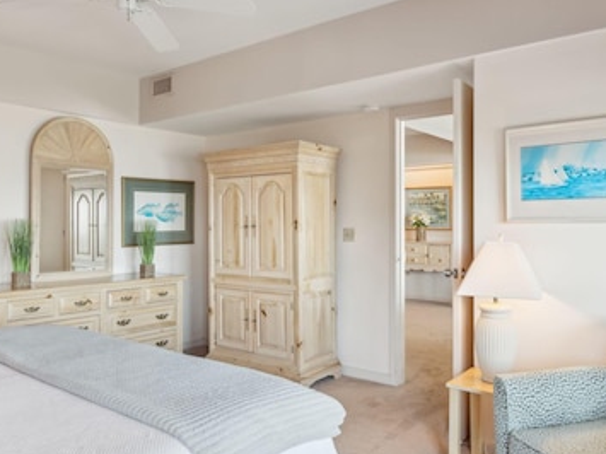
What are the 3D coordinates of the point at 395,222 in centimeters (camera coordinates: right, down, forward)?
(70, -3, 393)

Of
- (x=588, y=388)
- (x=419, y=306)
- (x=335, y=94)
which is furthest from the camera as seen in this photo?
(x=419, y=306)

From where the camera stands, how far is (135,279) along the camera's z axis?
415 centimetres

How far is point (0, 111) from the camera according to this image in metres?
3.72

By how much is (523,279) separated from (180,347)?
2.90 meters

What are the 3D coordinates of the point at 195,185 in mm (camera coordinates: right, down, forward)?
(-1051, -410, 5084)

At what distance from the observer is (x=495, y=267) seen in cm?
247

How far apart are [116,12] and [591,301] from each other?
10.1ft

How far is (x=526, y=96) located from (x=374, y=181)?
1560 millimetres

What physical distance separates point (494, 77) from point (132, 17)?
72.3 inches

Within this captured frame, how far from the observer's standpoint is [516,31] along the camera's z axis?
2609mm

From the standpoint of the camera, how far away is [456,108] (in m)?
2.88

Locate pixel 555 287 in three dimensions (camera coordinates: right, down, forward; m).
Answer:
(1.23, 0.29, 2.53)

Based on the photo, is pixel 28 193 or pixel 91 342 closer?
pixel 91 342

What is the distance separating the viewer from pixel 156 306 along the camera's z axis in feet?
13.4

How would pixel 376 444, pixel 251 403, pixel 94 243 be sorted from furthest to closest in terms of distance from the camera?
pixel 94 243
pixel 376 444
pixel 251 403

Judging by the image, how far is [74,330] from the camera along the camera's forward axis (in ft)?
8.00

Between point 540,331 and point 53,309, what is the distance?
9.83 feet

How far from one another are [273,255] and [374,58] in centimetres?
161

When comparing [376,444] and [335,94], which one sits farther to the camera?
[335,94]

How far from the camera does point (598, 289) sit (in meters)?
2.42

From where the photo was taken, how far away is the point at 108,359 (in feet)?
6.36

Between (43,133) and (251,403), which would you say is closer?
(251,403)
